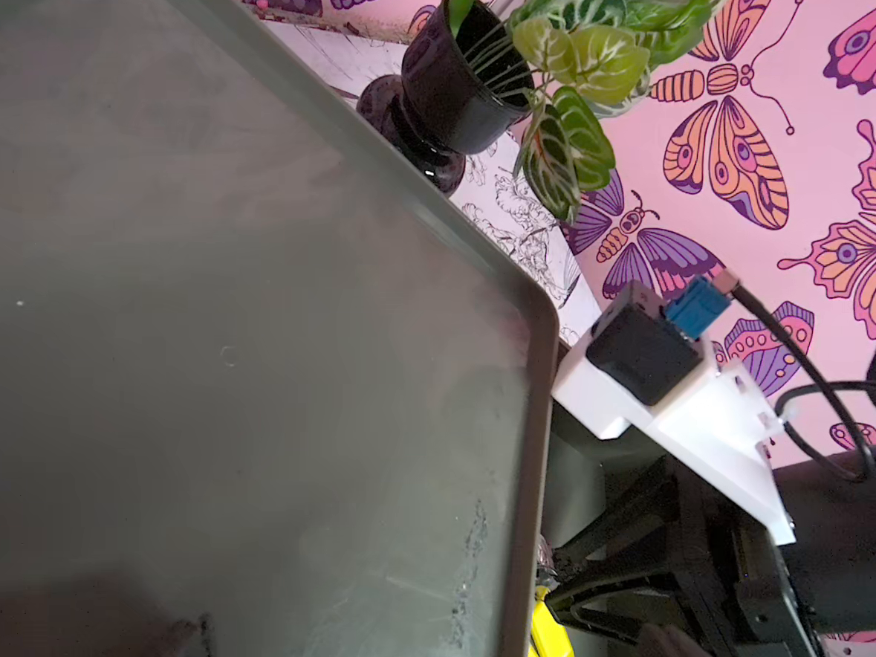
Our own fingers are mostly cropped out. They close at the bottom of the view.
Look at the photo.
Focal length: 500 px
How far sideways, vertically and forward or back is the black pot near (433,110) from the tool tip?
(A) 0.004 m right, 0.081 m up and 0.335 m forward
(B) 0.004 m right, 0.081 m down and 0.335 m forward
A

